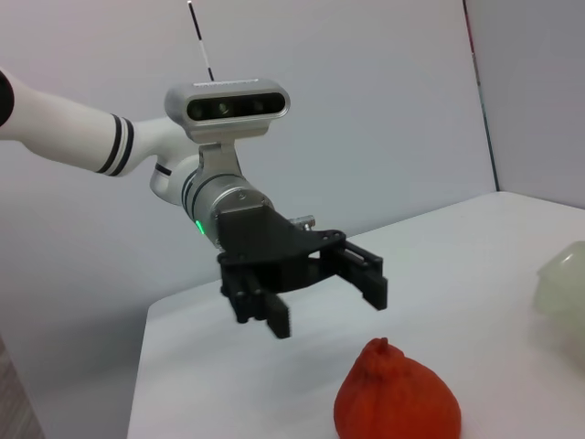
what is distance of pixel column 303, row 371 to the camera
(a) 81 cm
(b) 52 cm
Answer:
(b)
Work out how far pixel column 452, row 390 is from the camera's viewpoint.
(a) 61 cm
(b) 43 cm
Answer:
(b)
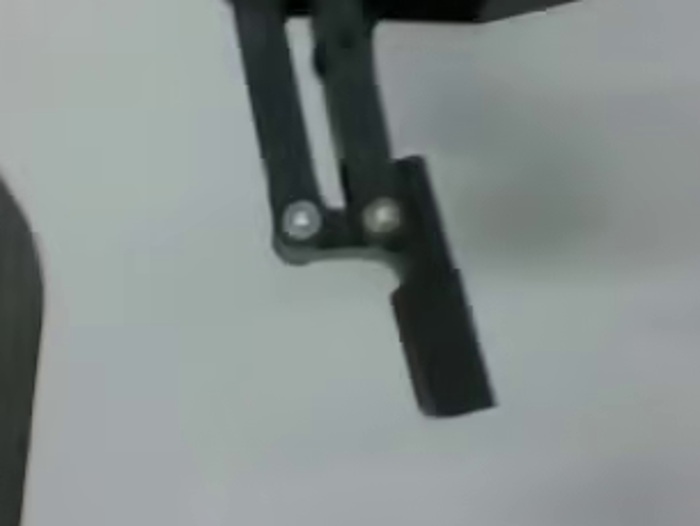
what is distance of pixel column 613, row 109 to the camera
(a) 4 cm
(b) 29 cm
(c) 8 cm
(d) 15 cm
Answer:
(b)
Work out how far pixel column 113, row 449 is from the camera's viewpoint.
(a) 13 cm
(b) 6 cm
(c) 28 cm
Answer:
(c)
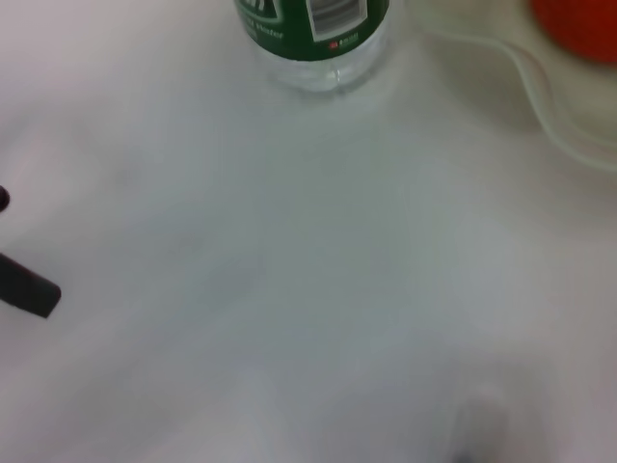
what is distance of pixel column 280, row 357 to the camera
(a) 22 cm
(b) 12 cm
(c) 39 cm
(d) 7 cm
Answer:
(a)
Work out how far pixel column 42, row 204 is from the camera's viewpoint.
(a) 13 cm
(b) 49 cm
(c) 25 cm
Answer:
(c)
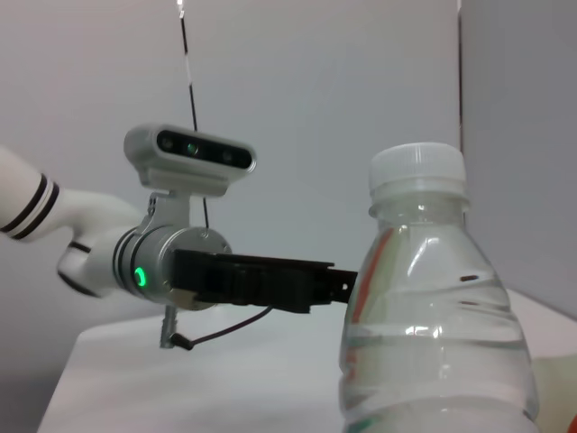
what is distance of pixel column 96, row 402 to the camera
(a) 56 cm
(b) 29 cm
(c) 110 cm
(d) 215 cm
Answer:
(a)
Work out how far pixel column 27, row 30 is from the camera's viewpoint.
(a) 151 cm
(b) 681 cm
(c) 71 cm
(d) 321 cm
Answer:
(c)
